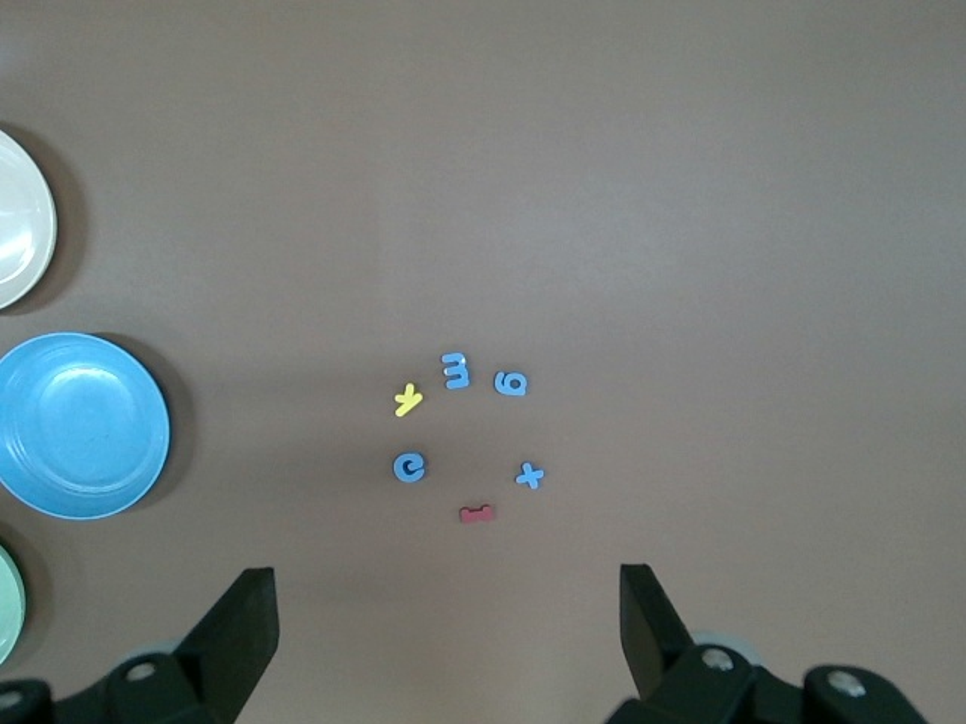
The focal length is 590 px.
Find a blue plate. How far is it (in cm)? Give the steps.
Position in the image: (85, 429)
Edge pixels: (85, 335), (85, 519)
Apparent size = 519 - 335 = 184 px
Physical size ≈ 19.5 cm
Depth = focal length × physical size / apparent size = 590 × 19.5 / 184 = 62.5 cm
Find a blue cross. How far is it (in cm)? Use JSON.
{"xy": [532, 474], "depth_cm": 62.1}
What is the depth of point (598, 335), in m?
0.607
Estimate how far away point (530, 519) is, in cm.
63.1
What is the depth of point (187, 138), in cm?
58.9
